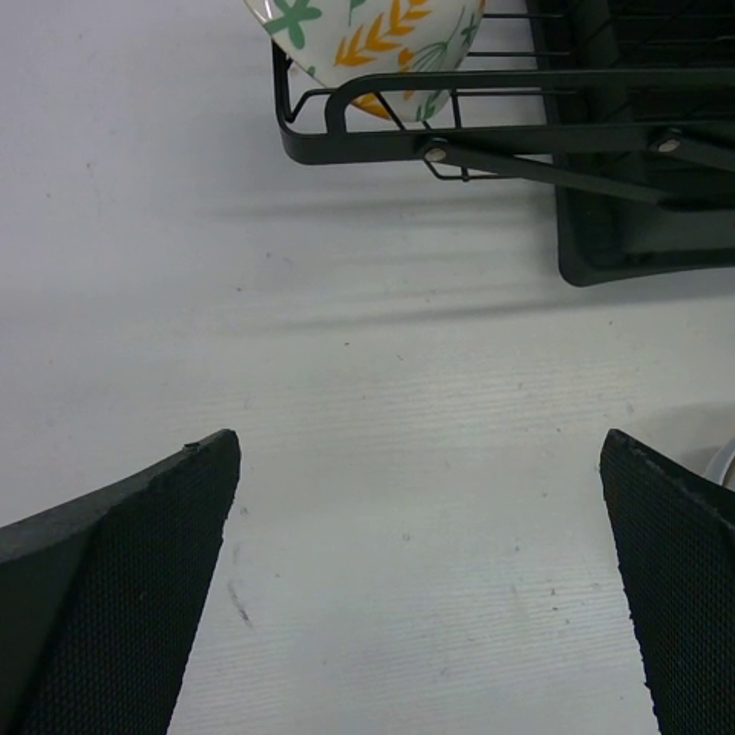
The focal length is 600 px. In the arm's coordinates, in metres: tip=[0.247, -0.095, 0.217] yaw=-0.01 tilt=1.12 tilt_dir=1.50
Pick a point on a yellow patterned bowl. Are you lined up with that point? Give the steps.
Yellow patterned bowl: at (342, 39)
Going straight down, the gripper lands at: (384, 509)
Offset right in the image ≈ -0.024 m
Offset up in the image ≈ 0.150 m
Image right, in the arm's axes = (cos(yaw), sin(yaw)) = (cos(-0.01), sin(-0.01)) = (1.000, -0.010)
Image up, in the arm's axes = (-sin(yaw), cos(yaw)) = (0.010, 1.000)
Move = offset right · image right + offset up · image up = -0.024 · (1.000, -0.010) + 0.150 · (0.010, 1.000) = (-0.022, 0.150) m
Goal = tip + move = (0.247, -0.095) + (-0.022, 0.150) = (0.225, 0.055) m
Length of the move = √((-0.022)² + 0.150²) = 0.152 m
Lined up (within 0.02 m)? 0.152 ≥ 0.02, so no
